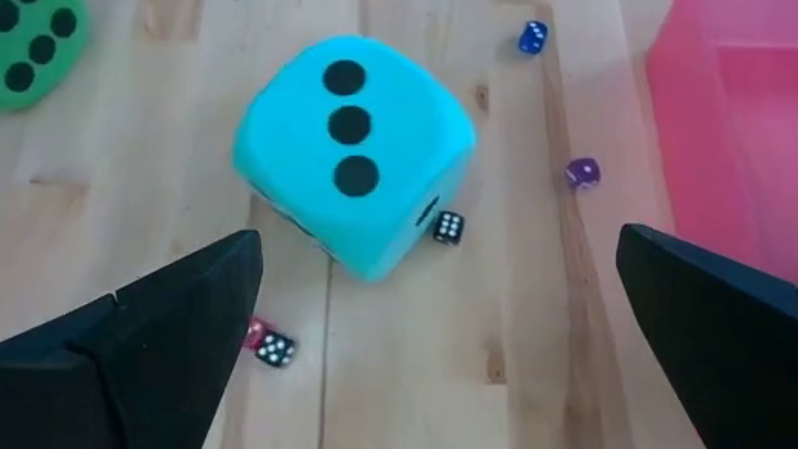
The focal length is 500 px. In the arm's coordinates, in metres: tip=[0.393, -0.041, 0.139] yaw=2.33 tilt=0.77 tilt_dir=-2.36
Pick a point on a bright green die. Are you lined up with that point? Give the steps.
Bright green die: pixel (2, 8)
Going straight down, the gripper lands at: (436, 331)
Gap right in the picture ≈ -0.207 m
Gap up in the picture ≈ 0.142 m
Picture right, in the arm's axes = (cos(yaw), sin(yaw)) = (cos(2.33), sin(2.33)) = (-0.688, 0.725)
Picture up, in the arm's axes = (-sin(yaw), cos(yaw)) = (-0.725, -0.688)
Move = gap right × picture right + gap up × picture up = -0.207 × (-0.688, 0.725) + 0.142 × (-0.725, -0.688) = (0.039, -0.248) m
New position = tip + move = (0.393, -0.041) + (0.039, -0.248) = (0.432, -0.289) m
Length of the move = √(0.039² + (-0.248)²) = 0.251 m
Lined up (within 0.02 m)? 0.251 ≥ 0.02, so no
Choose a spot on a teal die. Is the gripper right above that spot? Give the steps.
Teal die: pixel (355, 138)
Going straight down, the gripper lands at: (436, 331)
Gap right in the picture ≈ -0.031 m
Gap up in the picture ≈ 0.063 m
Picture right, in the arm's axes = (cos(yaw), sin(yaw)) = (cos(2.33), sin(2.33)) = (-0.688, 0.725)
Picture up, in the arm's axes = (-sin(yaw), cos(yaw)) = (-0.725, -0.688)
Move = gap right × picture right + gap up × picture up = -0.031 × (-0.688, 0.725) + 0.063 × (-0.725, -0.688) = (-0.024, -0.066) m
New position = tip + move = (0.393, -0.041) + (-0.024, -0.066) = (0.369, -0.107) m
Length of the move = √((-0.024)² + (-0.066)²) = 0.070 m
Lined up (within 0.02 m)? 0.070 ≥ 0.02, so no
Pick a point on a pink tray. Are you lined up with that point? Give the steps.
Pink tray: pixel (772, 60)
Going straight down, the gripper lands at: (436, 331)
Gap right in the picture ≈ 0.210 m
Gap up in the picture ≈ 0.157 m
Picture right, in the arm's axes = (cos(yaw), sin(yaw)) = (cos(2.33), sin(2.33)) = (-0.688, 0.725)
Picture up, in the arm's axes = (-sin(yaw), cos(yaw)) = (-0.725, -0.688)
Move = gap right × picture right + gap up × picture up = 0.210 × (-0.688, 0.725) + 0.157 × (-0.725, -0.688) = (-0.258, 0.044) m
New position = tip + move = (0.393, -0.041) + (-0.258, 0.044) = (0.135, 0.003) m
Length of the move = √((-0.258)² + 0.044²) = 0.262 m
Lined up (within 0.02 m)? 0.262 ≥ 0.02, so no
